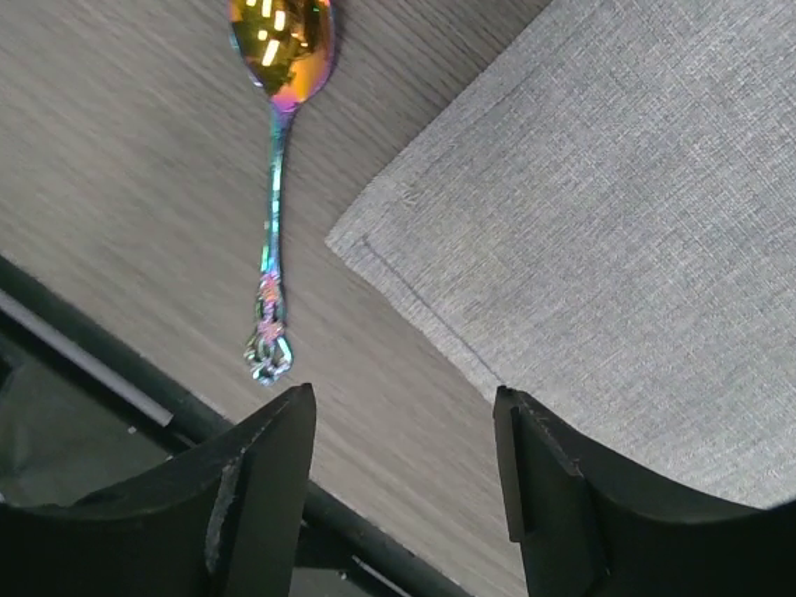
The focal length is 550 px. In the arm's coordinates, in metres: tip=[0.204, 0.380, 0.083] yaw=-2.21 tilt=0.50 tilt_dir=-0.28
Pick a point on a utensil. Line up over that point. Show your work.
Utensil: pixel (281, 41)
Where the gripper would land: (442, 314)
Error right in the image ~ -0.047 m
Error up in the image ~ 0.091 m
Image right, in the arm's axes = (cos(yaw), sin(yaw)) = (cos(-2.21), sin(-2.21)) = (-0.597, -0.803)
Image up, in the arm's axes = (-sin(yaw), cos(yaw)) = (0.803, -0.597)
Move = error right * image right + error up * image up = -0.047 * (-0.597, -0.803) + 0.091 * (0.803, -0.597) = (0.101, -0.017) m
Target = tip + move = (0.204, 0.380) + (0.101, -0.017) = (0.305, 0.363) m
Distance to move = sqrt(0.101**2 + (-0.017)**2) = 0.102 m
Lined up before moving (within 0.02 m)? 0.102 >= 0.02, so no
